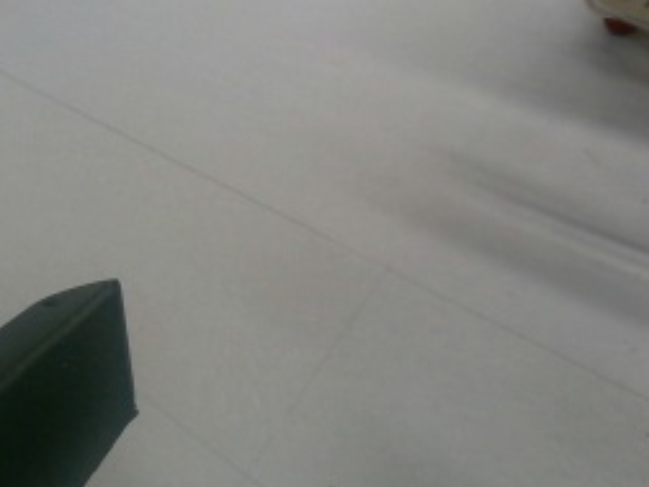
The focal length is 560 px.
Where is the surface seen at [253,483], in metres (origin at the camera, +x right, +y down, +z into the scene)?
(-0.024, 0.083, 0.191)

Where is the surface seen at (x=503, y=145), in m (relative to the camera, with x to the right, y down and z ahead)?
(0.078, -0.042, 0.239)

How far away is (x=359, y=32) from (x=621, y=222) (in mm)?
163

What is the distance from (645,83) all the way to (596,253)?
9.0 cm

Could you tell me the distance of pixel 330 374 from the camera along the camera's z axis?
0.204m

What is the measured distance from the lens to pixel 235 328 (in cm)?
22.2

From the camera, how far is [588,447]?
174 millimetres

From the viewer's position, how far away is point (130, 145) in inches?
11.23

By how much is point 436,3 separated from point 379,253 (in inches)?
5.91

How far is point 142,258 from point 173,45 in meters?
0.136

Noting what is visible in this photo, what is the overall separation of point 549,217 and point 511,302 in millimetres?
40

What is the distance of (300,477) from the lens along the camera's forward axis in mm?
188

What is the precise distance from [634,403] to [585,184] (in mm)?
89

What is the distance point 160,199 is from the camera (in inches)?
10.38

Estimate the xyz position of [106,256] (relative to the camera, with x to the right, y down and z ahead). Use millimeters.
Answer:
(-96, 6, 253)

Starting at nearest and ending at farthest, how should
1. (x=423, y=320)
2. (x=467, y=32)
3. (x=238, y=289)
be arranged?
(x=423, y=320) → (x=238, y=289) → (x=467, y=32)

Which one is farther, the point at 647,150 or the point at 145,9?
the point at 145,9

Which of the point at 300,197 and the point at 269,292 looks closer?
the point at 269,292

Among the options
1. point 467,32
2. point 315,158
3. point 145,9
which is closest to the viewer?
point 315,158

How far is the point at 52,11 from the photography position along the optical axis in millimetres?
358

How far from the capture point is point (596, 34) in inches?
10.25

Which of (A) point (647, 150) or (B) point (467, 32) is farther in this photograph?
(B) point (467, 32)

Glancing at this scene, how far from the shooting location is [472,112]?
0.827ft
